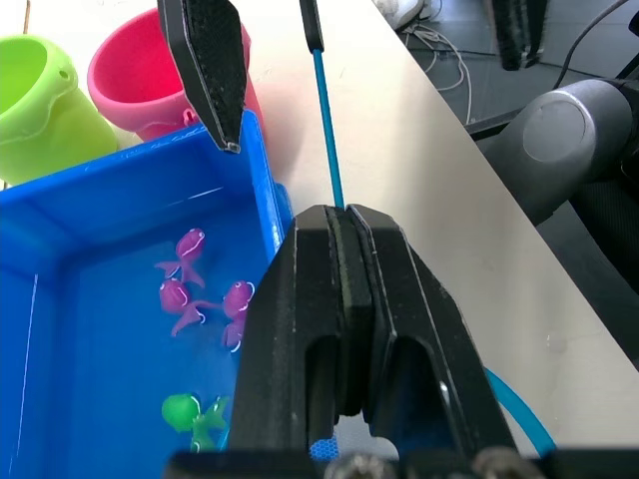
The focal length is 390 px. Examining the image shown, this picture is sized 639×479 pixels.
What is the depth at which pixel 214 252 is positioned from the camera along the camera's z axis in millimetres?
254

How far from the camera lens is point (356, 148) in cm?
30.5

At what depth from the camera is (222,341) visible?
22.3 centimetres

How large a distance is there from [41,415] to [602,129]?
452 mm

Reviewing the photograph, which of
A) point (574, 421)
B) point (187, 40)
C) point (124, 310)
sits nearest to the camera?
point (187, 40)

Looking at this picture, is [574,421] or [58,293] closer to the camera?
[574,421]

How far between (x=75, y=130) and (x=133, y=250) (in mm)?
97

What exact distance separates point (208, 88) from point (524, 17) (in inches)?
3.17

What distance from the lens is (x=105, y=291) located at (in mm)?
255

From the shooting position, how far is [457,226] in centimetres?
25.2

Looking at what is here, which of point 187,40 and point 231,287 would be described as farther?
point 231,287

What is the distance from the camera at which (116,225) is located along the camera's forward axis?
260mm

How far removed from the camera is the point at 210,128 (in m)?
0.117

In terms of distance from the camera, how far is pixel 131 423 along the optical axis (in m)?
0.214

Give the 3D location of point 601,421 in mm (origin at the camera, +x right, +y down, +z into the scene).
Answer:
(130, 85, 179)

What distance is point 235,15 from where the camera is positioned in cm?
12.0

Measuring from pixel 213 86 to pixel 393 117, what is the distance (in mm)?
231

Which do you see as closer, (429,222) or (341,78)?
(429,222)

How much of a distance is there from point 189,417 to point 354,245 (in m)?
0.175

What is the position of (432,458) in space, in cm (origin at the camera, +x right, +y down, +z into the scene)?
(1.5, 2.9, 5.1)

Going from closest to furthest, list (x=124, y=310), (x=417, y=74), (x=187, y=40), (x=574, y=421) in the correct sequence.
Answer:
(x=187, y=40)
(x=574, y=421)
(x=124, y=310)
(x=417, y=74)

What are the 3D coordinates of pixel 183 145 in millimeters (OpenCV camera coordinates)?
(-79, -54, 227)

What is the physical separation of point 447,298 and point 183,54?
94 mm
